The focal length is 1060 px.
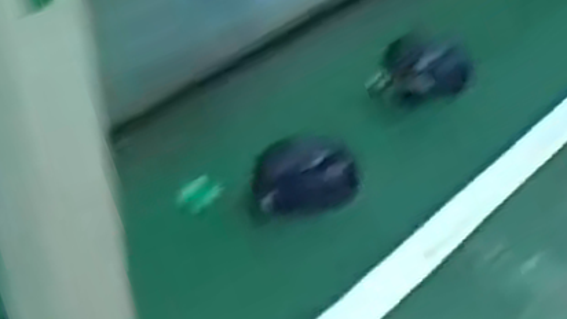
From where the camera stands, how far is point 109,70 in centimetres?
117.6

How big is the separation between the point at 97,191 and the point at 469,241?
36.8 cm

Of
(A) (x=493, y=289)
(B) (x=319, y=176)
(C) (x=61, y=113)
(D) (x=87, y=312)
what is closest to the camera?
(C) (x=61, y=113)

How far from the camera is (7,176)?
435 mm

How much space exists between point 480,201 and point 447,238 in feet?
0.17

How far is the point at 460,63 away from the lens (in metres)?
1.07

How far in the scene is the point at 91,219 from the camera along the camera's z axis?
0.46 meters

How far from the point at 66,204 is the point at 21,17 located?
0.268 feet

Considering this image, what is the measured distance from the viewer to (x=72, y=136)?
43.5 centimetres

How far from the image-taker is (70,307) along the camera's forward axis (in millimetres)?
468

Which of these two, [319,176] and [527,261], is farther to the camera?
[319,176]

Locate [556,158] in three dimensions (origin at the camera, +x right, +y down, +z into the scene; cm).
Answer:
(21.3, -0.1, 82.2)

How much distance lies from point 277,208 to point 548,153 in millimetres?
222

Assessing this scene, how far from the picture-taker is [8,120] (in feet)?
1.39

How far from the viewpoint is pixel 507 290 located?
705 millimetres

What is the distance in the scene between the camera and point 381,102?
3.391 ft

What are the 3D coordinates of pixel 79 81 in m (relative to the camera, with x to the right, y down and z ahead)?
(-0.083, -0.032, 0.433)

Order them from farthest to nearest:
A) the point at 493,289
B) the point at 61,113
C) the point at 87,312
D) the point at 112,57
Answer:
1. the point at 112,57
2. the point at 493,289
3. the point at 87,312
4. the point at 61,113

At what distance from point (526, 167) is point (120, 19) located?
575 millimetres

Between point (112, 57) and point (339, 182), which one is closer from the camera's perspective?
point (339, 182)

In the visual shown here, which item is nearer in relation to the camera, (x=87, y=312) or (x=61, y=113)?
(x=61, y=113)

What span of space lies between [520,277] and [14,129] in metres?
0.41

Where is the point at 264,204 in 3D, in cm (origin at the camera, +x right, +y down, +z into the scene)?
(-1.5, 3.7, 86.5)
